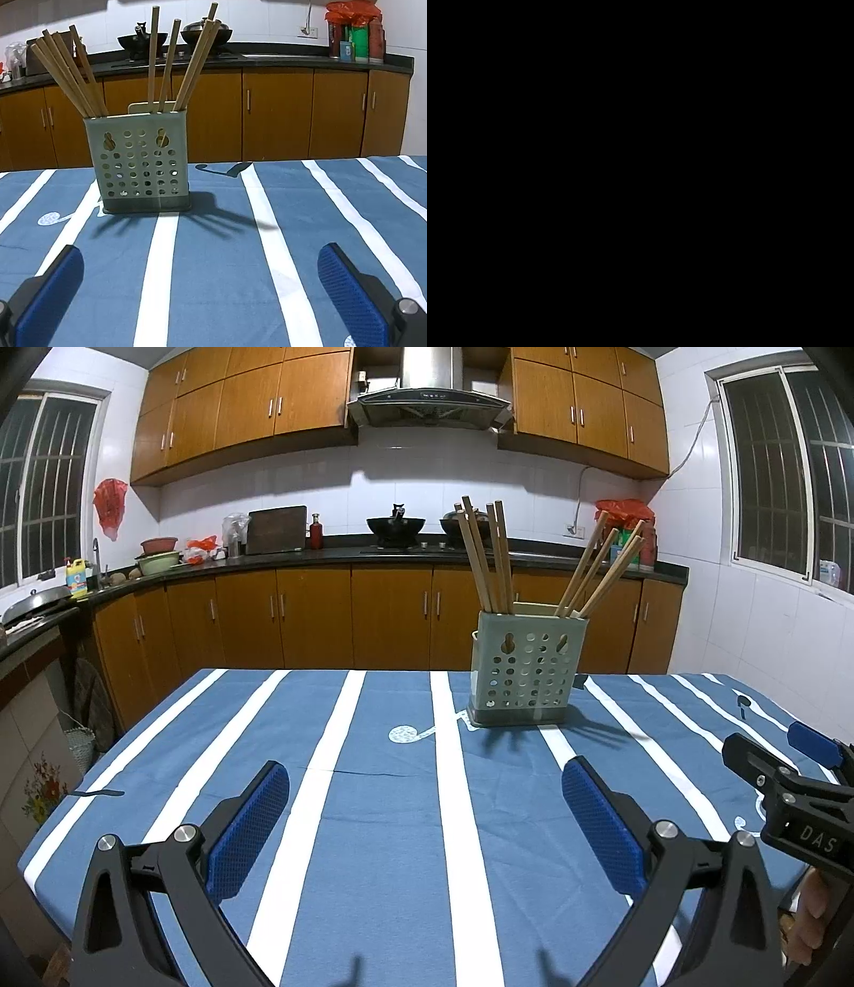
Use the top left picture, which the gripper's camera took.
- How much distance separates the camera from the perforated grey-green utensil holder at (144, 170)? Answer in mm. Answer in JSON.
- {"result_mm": 374}
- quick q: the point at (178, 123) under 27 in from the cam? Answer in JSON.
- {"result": true}
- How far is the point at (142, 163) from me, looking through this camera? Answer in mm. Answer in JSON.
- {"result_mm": 369}
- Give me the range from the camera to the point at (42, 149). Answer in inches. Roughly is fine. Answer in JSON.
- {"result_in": 61}
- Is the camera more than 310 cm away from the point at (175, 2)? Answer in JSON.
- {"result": false}
